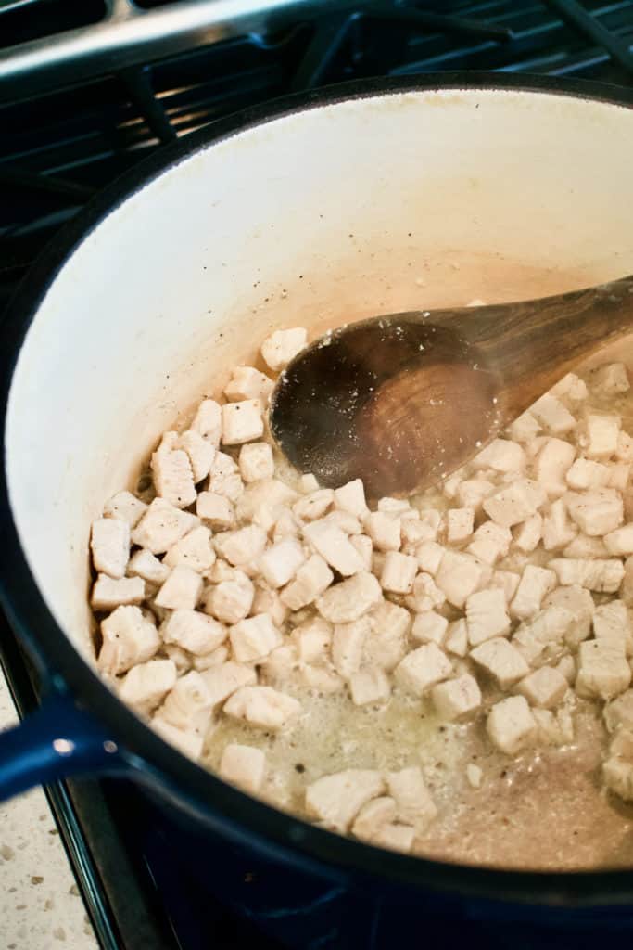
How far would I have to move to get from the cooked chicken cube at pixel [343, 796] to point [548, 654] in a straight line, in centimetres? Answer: approx 8.9 centimetres
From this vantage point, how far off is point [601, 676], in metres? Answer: I'd estimate 0.414 metres.
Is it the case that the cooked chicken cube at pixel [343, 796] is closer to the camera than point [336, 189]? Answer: Yes.
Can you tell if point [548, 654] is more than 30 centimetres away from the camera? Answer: Yes.
